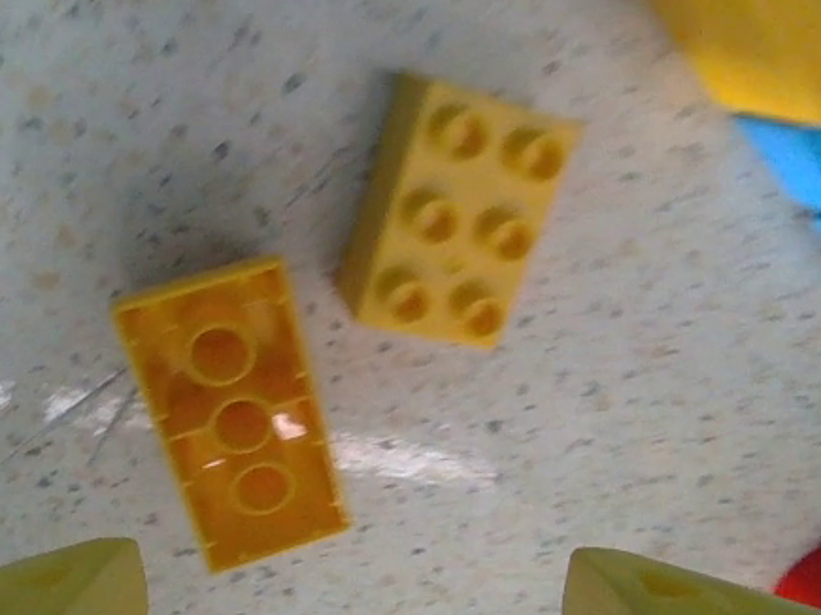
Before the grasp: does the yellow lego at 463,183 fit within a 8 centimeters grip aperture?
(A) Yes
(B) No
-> (A)
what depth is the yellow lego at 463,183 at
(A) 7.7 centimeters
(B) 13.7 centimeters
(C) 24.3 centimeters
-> (B)
